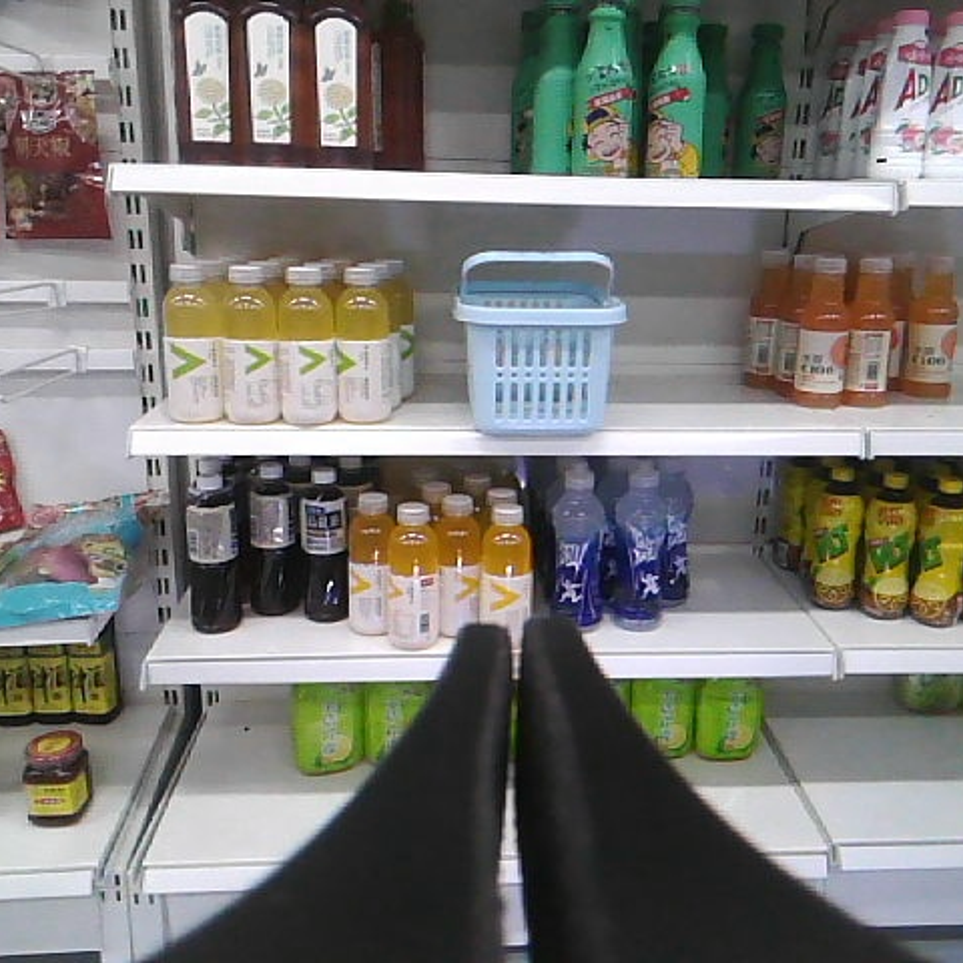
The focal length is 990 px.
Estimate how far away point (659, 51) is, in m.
1.021
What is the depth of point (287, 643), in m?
1.081
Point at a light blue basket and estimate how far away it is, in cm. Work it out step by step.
Pixel: (542, 336)
Opposite edges: (468, 343), (610, 343)
Apparent size = 610 - 468 = 142 px
Physical size ~ 13.8 cm
Depth = focal length * physical size / apparent size = 990 * 13.8 / 142 = 96.2 cm
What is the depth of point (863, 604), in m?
1.416
